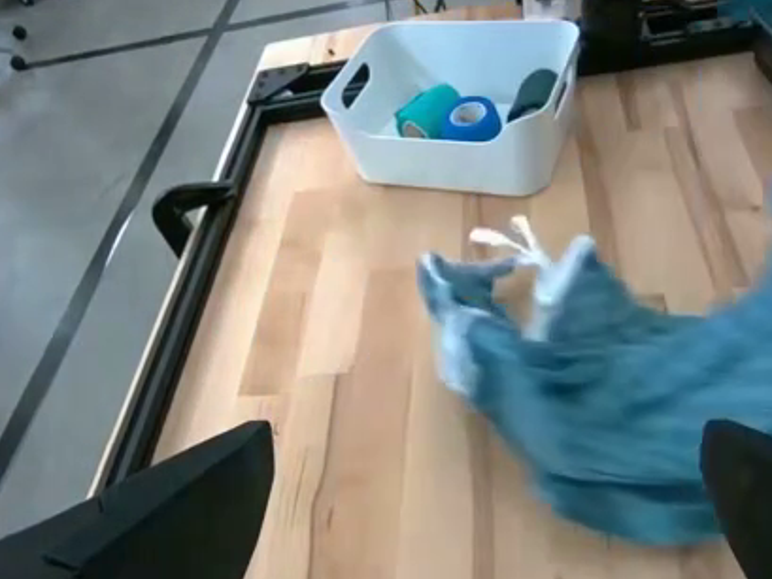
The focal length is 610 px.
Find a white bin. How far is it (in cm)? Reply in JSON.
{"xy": [474, 55], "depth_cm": 55.2}
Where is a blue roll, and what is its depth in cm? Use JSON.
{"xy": [474, 121], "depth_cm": 49.0}
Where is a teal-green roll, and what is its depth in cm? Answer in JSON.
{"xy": [423, 114], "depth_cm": 51.8}
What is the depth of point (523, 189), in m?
0.493
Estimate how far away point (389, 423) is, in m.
0.397
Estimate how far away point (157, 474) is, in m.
0.081
